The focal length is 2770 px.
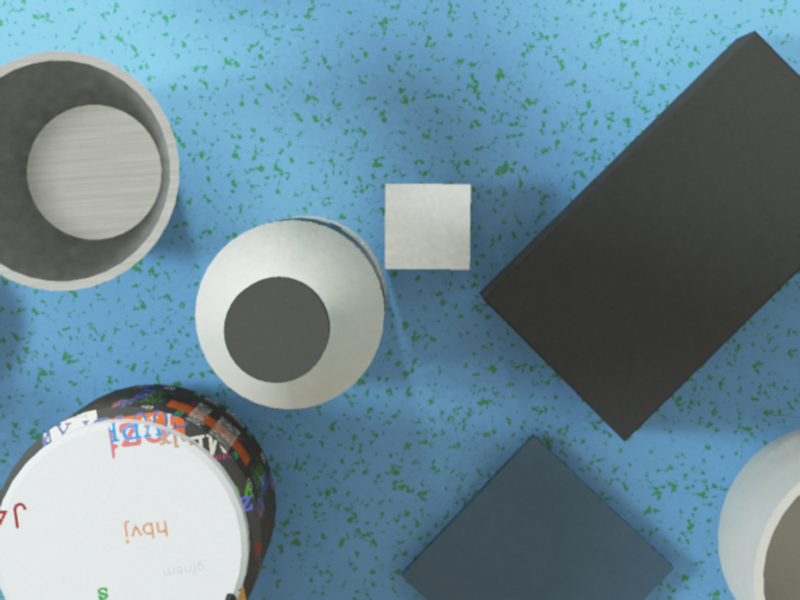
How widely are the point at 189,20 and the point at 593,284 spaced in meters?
0.18

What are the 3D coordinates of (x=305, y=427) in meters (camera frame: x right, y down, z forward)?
(-0.035, 0.047, 1.020)

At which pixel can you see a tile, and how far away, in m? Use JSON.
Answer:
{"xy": [537, 541], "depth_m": 1.012}

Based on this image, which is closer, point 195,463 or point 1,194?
point 195,463

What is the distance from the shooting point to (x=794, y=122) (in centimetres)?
95.9

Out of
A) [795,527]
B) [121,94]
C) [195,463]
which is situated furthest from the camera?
[795,527]

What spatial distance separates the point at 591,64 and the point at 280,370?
10.68 inches

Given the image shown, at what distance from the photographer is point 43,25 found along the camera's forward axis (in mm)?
1014

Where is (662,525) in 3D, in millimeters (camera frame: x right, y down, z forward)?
(97, 83, 1022)

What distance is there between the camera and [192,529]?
0.89 metres

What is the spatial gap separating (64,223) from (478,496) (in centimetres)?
18.2

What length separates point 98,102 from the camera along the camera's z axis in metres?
1.00

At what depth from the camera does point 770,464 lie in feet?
3.22

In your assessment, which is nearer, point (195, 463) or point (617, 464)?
point (195, 463)

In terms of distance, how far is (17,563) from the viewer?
894mm

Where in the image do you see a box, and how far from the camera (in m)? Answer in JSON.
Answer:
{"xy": [668, 241], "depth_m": 0.961}

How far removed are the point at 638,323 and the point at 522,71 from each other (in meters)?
0.11

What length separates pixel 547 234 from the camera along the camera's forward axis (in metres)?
0.97

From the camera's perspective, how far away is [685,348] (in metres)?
0.96
